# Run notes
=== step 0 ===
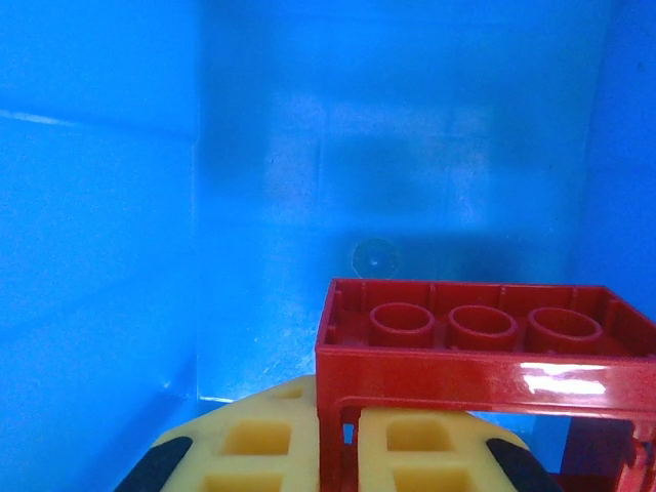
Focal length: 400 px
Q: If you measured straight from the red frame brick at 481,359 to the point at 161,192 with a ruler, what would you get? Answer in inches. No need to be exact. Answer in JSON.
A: {"estimate_in": 4}
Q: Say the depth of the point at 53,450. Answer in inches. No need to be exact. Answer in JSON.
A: {"estimate_in": 3}
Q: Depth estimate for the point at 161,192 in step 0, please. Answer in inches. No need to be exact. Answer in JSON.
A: {"estimate_in": 4}
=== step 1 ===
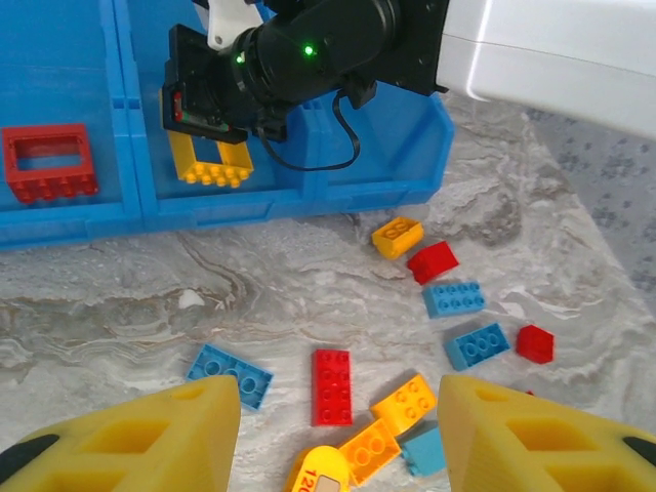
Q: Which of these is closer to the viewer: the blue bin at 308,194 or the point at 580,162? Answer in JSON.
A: {"estimate": "blue bin at 308,194"}
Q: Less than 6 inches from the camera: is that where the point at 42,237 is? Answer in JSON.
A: {"estimate": false}
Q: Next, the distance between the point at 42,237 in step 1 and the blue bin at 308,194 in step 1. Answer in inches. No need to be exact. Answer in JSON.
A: {"estimate_in": 9}
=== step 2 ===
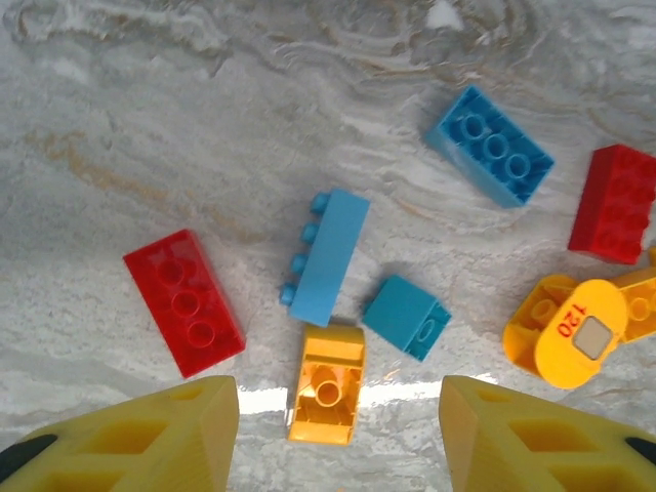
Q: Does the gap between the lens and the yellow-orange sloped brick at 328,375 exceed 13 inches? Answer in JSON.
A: {"estimate": false}
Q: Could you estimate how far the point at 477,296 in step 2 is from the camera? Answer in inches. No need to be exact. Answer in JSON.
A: {"estimate_in": 9}
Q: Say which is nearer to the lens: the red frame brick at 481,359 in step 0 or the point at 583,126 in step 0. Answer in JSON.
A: {"estimate": "red frame brick at 481,359 in step 0"}
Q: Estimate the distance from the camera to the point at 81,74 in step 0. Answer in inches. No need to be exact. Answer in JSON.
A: {"estimate_in": 3}
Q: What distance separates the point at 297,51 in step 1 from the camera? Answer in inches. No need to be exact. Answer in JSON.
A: {"estimate_in": 9}
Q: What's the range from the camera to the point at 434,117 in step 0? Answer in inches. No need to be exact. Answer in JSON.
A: {"estimate_in": 5}
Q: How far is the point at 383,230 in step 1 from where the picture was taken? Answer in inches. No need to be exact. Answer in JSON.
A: {"estimate_in": 18}
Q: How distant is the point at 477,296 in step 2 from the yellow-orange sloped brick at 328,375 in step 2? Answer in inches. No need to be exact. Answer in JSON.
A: {"estimate_in": 4}
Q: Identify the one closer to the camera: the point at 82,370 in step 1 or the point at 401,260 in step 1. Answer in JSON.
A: {"estimate": "point at 82,370 in step 1"}
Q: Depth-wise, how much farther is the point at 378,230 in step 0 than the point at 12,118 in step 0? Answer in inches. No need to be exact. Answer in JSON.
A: {"estimate_in": 3}
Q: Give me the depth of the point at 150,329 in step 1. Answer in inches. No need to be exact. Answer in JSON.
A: {"estimate_in": 13}
